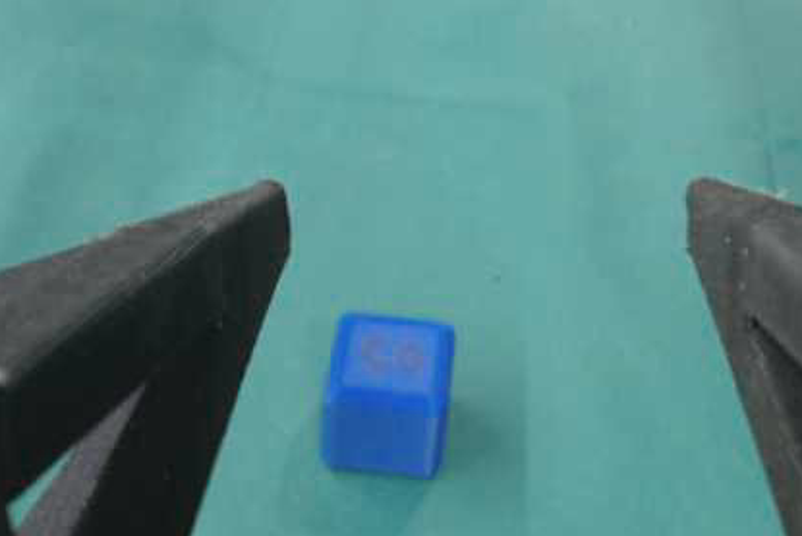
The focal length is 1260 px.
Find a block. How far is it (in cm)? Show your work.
Pixel: (389, 395)
Edges: (379, 475), (395, 319)
Size in the image = √((395 - 379)² + (475 - 319)²) = 157 px
Physical size ≈ 5.3 cm
Distance from the camera = focal length · physical size / size in the image = 1260 · 5.3 / 157 = 42.5 cm
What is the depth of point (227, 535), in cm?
40.1
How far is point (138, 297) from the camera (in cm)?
10.9
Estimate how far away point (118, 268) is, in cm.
11.4
